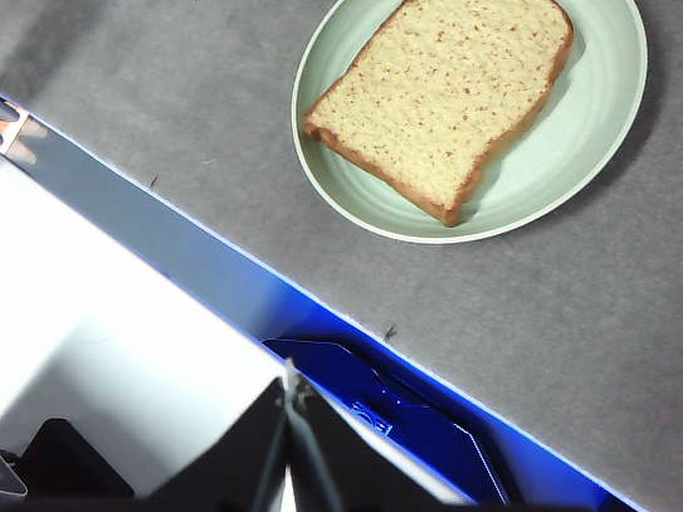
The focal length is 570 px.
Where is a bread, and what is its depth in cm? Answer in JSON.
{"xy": [454, 74], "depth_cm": 33.2}
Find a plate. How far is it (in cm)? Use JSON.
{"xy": [586, 118], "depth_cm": 31.8}
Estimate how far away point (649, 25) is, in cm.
32.0
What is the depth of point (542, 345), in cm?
30.5
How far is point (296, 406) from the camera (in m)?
0.11
